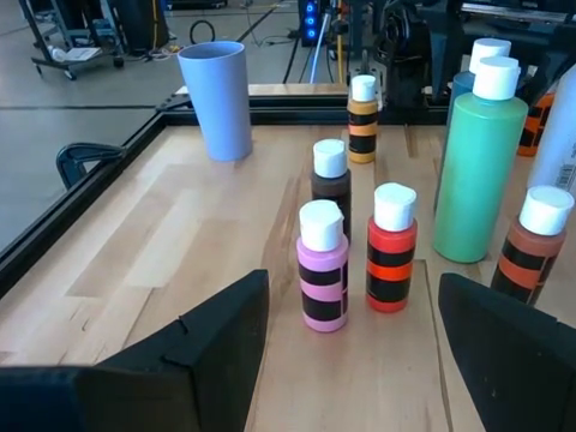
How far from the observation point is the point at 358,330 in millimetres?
283

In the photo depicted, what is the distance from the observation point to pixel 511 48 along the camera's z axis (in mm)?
282

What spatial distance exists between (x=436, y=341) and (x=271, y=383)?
119 mm

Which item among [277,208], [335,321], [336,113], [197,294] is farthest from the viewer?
[336,113]

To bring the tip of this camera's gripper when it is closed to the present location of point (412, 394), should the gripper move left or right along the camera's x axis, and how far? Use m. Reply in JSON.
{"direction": "right", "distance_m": 0.060}

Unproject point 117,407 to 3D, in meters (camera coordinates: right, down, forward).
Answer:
(-0.018, 0.021, 0.043)

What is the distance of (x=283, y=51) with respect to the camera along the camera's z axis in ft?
12.22

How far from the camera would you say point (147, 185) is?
477 millimetres

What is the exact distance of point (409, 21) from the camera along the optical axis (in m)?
0.45

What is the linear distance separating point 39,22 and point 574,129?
4.70 meters

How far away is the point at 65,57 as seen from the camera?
3.61 meters

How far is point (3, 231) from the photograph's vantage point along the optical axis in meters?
1.88

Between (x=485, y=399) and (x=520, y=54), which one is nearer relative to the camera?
(x=485, y=399)

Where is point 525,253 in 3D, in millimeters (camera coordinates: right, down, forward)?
(155, 25, 242)

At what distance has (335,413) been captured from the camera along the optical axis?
23.7 cm

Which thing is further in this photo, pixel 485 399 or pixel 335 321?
pixel 335 321

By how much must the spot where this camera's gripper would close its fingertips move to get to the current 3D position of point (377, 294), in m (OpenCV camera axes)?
(0.048, 0.039, 0.178)

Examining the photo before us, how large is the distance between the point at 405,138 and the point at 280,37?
12.810 ft

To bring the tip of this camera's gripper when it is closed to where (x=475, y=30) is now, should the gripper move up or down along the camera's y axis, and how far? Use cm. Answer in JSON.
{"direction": "up", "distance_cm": 16.9}

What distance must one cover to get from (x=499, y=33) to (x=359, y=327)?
25.0 centimetres

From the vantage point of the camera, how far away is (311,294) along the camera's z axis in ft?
0.86

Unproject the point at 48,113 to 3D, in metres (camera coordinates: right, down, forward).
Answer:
(-1.739, -0.748, 2.975)

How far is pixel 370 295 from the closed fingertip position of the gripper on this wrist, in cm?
19.7

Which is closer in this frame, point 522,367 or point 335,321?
point 522,367

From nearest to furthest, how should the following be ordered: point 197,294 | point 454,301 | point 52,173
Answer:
1. point 454,301
2. point 197,294
3. point 52,173

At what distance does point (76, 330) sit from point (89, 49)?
408.3 centimetres

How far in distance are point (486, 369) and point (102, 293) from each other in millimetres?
330
